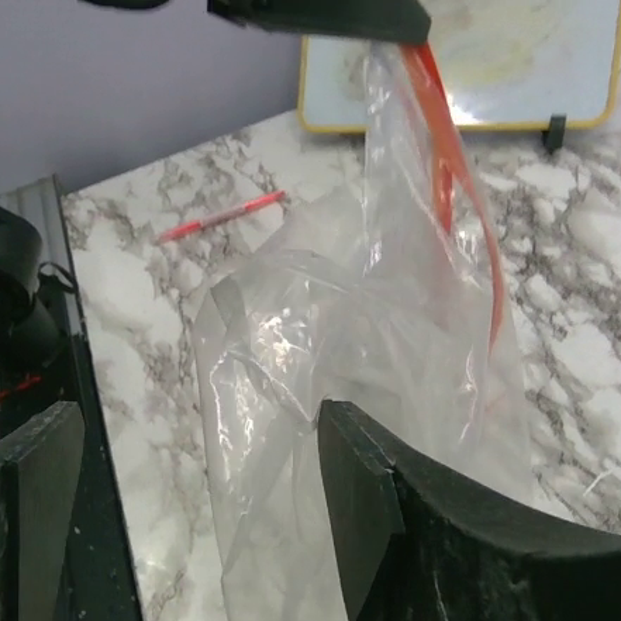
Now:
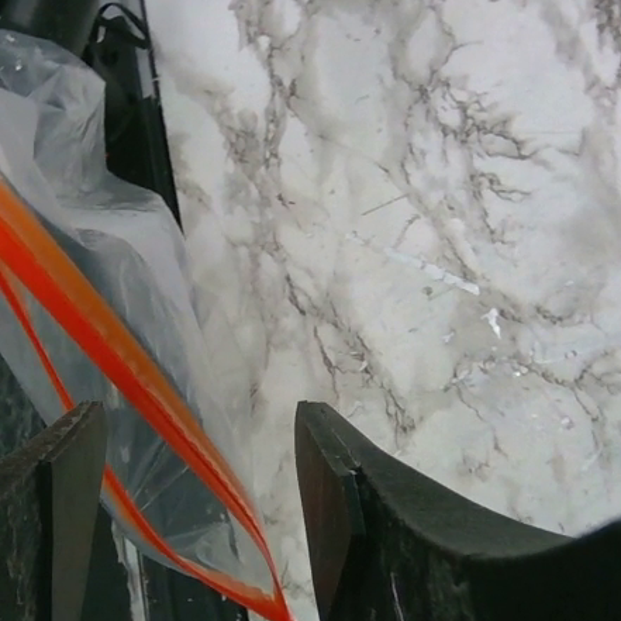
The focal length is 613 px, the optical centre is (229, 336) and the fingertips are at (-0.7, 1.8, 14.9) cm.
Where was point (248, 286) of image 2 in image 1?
[170, 482]
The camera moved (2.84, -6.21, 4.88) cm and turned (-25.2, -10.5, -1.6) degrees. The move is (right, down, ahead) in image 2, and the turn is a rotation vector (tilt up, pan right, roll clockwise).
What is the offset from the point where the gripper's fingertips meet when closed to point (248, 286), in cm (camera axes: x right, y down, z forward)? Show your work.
Same point in image 1: (170, 482)
Lens distortion: small
Without the rotation = (170, 482) rotated by (25.2, 10.5, 1.6) degrees = (284, 207)
Parallax in y = 207 - 286 = -79 px
Pixels from centre = 207 - 336 = -129 px
Depth = (focal length × move down - pixels from centre × move ahead) / parallax = (613 × (-6.21) - (-129) × 4.88) / (-79) = (-3806.73 - (-629.52)) / (-79) = -3177.21 / (-79) = 40.2 cm
Right of the camera = (x - centre x) × depth / focal length = (248 - 229) × 40.2 / 613 = 1.2 cm
Down from the camera = (y - centre y) × depth / focal length = (286 - 336) × 40.2 / 613 = -3.3 cm
Offset = (right, down, depth) - fingertips = (1.2, -3.3, 40.2) - (-0.7, 1.8, 14.9) = (1.9, -5.1, 25.3) cm
If I closed now, would that point be between the fingertips? no
